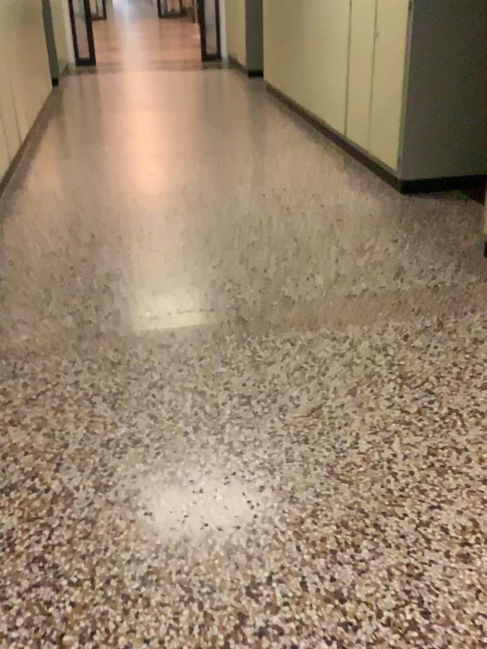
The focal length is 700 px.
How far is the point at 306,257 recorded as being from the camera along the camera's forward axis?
3.68 meters

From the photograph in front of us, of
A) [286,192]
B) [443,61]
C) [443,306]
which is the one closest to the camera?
[443,306]

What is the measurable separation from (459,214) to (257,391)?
236 cm

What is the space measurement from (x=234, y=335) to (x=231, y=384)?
38 cm

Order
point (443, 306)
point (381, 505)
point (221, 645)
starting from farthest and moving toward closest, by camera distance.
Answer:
point (443, 306)
point (381, 505)
point (221, 645)

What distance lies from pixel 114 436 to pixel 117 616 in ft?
2.40

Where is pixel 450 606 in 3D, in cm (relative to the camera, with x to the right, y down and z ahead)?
(49, 67, 166)

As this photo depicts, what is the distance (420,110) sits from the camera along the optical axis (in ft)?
14.4

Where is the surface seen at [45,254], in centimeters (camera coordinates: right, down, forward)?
(-109, -39, 384)

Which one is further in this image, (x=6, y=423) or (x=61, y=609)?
(x=6, y=423)

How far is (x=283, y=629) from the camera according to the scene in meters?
1.62

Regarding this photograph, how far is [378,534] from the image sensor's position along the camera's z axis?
1876mm

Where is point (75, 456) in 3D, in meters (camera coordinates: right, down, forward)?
(-0.53, 0.42, 2.21)

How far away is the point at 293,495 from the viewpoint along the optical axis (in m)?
2.03

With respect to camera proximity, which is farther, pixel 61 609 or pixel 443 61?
pixel 443 61

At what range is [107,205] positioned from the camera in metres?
4.56

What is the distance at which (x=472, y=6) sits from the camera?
4188 mm

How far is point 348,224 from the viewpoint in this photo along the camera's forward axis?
413 centimetres

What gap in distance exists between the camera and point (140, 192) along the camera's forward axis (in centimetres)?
477

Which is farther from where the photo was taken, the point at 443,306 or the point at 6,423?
the point at 443,306

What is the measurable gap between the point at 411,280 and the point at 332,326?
630mm

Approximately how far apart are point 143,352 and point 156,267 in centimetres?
90

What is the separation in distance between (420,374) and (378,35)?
3.05m
